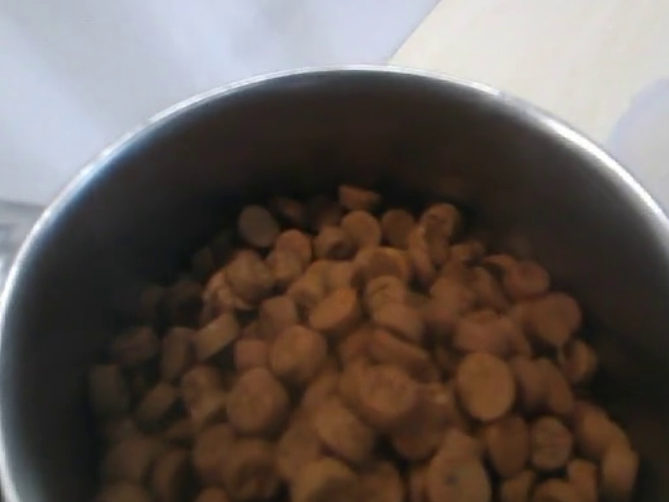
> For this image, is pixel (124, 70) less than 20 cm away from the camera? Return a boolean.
False
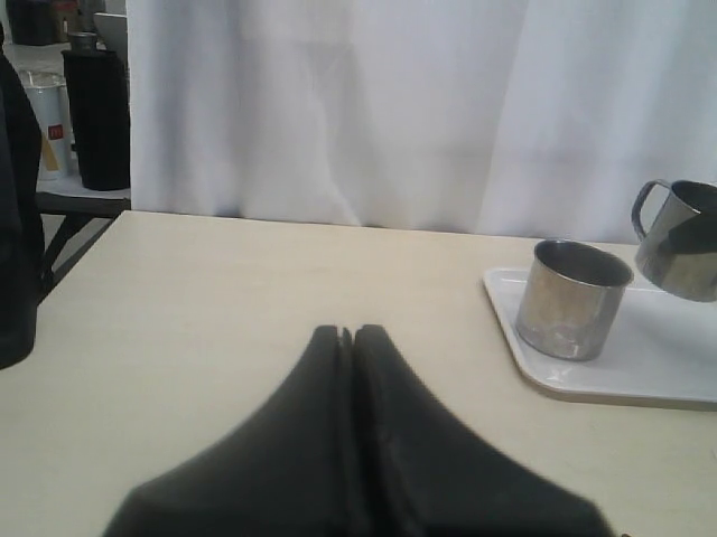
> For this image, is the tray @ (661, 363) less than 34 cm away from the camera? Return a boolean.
False
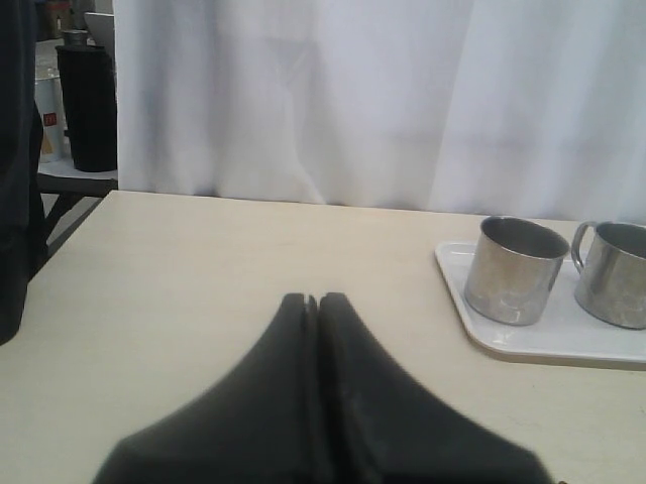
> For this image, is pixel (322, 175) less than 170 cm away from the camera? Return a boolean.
True
